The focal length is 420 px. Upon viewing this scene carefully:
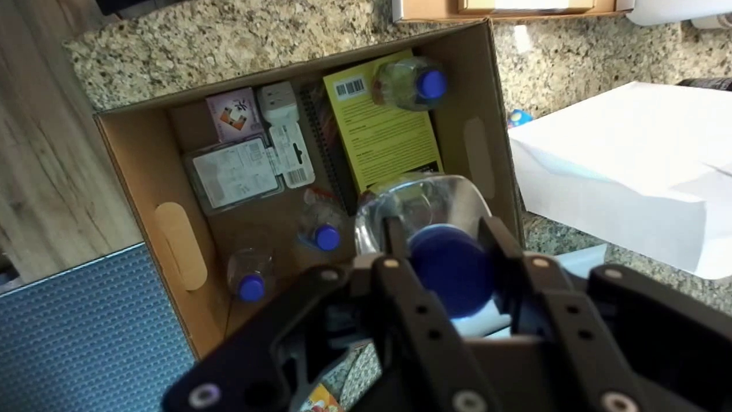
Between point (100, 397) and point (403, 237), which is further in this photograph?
point (100, 397)

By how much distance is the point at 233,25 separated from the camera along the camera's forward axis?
60.7cm

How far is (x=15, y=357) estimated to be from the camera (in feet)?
4.873

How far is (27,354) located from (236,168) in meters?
1.436

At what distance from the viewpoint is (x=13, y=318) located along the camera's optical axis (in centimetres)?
145.4

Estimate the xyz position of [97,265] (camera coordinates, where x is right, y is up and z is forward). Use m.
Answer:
(-0.933, -0.205, 1.477)

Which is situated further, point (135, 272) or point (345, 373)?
point (135, 272)

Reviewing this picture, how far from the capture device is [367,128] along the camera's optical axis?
645mm

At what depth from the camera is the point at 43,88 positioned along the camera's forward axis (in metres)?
1.317

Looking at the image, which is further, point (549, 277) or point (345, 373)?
point (345, 373)

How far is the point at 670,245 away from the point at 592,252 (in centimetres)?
35.3

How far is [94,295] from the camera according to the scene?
1.497 meters

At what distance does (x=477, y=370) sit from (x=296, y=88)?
0.612m

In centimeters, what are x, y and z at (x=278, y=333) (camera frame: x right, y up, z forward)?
(-2.0, -2.9, 9.6)

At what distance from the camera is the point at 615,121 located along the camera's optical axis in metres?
0.599

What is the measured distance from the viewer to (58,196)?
4.590ft

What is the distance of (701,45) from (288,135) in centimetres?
77.5

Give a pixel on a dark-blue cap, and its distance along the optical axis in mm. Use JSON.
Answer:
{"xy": [451, 270], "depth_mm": 148}
